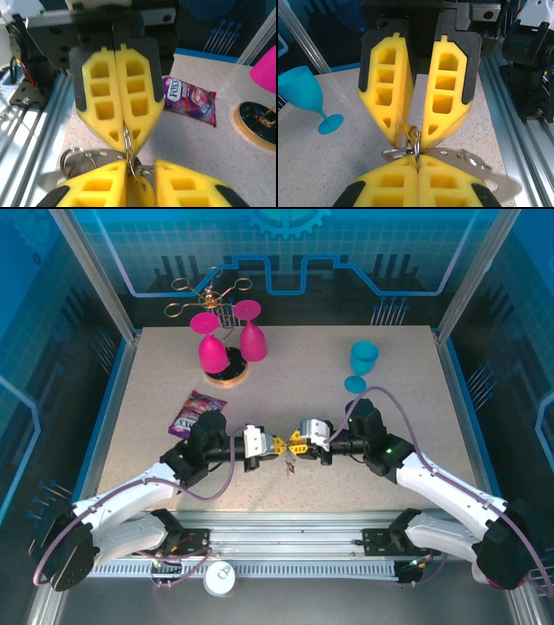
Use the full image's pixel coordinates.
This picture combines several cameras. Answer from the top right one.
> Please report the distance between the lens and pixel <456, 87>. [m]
0.090 m.
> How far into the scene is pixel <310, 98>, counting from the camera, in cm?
38.7 cm.
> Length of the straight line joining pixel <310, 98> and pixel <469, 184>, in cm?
42.1 cm.
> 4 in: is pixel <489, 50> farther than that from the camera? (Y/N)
Y.
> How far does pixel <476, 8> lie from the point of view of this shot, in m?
0.104 m.
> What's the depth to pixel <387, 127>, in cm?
9.4 cm.
